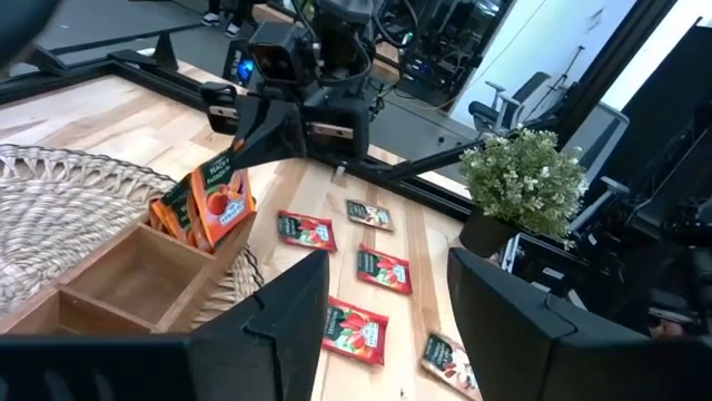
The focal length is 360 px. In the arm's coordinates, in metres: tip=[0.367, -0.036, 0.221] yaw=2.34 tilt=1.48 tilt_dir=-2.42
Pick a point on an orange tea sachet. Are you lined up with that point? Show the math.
Orange tea sachet: at (218, 182)
Spot straight below the gripper: below the picture
Error right in the picture ≈ -0.099 m
Error up in the picture ≈ 0.201 m
Picture right, in the arm's axes = (cos(yaw), sin(yaw)) = (cos(2.34), sin(2.34)) = (-0.696, 0.718)
Picture up, in the arm's axes = (-sin(yaw), cos(yaw)) = (-0.718, -0.696)
Move = error right × picture right + error up × picture up = -0.099 × (-0.696, 0.718) + 0.201 × (-0.718, -0.696) = (-0.075, -0.211) m
Goal = tip + move = (0.367, -0.036) + (-0.075, -0.211) = (0.292, -0.247) m
Length of the move = √((-0.075)² + (-0.211)²) = 0.224 m
Lined up (within 0.02 m)? 0.224 ≥ 0.02, so no
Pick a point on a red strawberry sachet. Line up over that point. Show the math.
Red strawberry sachet: at (354, 330)
Spot straight below the gripper: below the picture
Error right in the picture ≈ 0.072 m
Error up in the picture ≈ 0.182 m
Picture right, in the arm's axes = (cos(yaw), sin(yaw)) = (cos(2.34), sin(2.34)) = (-0.696, 0.718)
Picture up, in the arm's axes = (-sin(yaw), cos(yaw)) = (-0.718, -0.696)
Move = error right × picture right + error up × picture up = 0.072 × (-0.696, 0.718) + 0.182 × (-0.718, -0.696) = (-0.181, -0.075) m
Goal = tip + move = (0.367, -0.036) + (-0.181, -0.075) = (0.186, -0.111) m
Length of the move = √((-0.181)² + (-0.075)²) = 0.196 m
Lined up before moving (within 0.02 m)? 0.196 ≥ 0.02, so no
